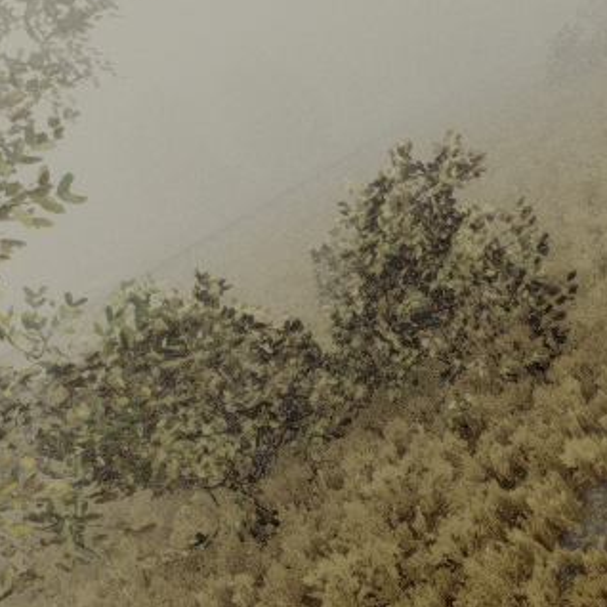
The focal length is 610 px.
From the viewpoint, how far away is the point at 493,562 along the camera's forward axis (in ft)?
18.9

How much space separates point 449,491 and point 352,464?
64.9 inches

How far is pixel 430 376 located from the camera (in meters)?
10.0

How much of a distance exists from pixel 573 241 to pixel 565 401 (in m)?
5.58

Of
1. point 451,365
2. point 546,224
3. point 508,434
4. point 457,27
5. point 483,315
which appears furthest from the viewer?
point 457,27

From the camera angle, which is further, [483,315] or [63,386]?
[483,315]

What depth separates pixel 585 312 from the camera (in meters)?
8.45

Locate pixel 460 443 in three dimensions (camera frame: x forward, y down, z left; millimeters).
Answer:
(7959, 1819, -2091)

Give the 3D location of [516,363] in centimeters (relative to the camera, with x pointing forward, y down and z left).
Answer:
(823, 83, -297)

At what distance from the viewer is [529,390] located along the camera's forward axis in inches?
318

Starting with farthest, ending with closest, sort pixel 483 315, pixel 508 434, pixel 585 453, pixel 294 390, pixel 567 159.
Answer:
pixel 567 159 → pixel 294 390 → pixel 483 315 → pixel 508 434 → pixel 585 453

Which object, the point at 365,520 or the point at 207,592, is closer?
the point at 365,520

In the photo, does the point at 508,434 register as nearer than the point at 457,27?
Yes

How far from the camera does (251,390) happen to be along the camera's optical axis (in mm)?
9139

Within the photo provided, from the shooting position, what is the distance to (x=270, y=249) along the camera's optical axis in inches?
1143

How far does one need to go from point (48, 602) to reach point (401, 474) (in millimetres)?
6169

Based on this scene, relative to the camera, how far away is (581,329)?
8.55 meters

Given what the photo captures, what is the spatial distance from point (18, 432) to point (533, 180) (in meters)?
14.2
